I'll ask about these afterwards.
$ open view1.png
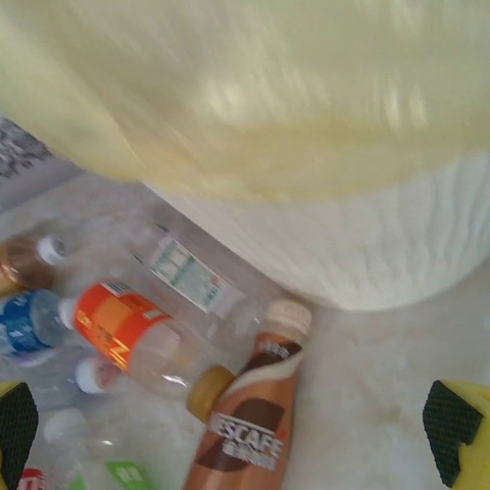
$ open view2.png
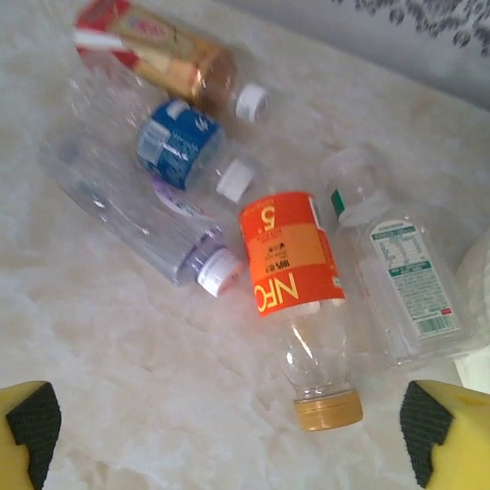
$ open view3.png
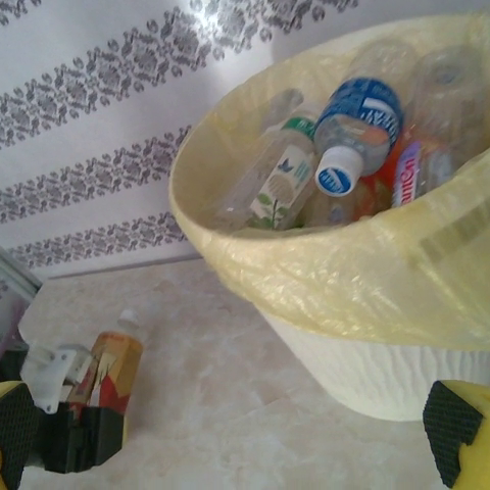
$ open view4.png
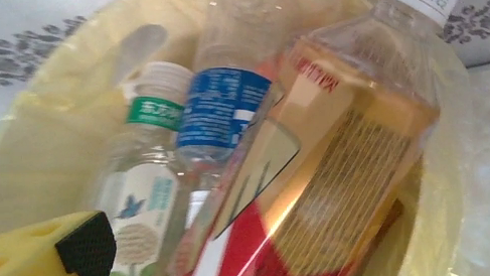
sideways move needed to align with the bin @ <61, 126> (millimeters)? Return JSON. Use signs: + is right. {"right_mm": -170}
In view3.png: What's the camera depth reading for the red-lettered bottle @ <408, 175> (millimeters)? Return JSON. {"answer_mm": 274}
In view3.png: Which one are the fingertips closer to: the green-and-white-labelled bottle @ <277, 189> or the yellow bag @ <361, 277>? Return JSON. {"answer": "yellow bag"}
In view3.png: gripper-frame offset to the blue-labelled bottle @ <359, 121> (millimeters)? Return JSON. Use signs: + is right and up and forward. {"right_mm": 96, "up_mm": 29, "forward_mm": 235}
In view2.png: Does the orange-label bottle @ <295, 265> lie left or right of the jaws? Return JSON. {"answer": "right"}
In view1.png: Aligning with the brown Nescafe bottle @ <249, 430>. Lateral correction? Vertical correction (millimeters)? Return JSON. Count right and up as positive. {"right_mm": 12, "up_mm": -131}
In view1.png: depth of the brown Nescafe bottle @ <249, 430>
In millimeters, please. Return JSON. {"answer_mm": 242}
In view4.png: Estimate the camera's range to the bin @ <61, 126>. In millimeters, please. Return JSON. {"answer_mm": 276}
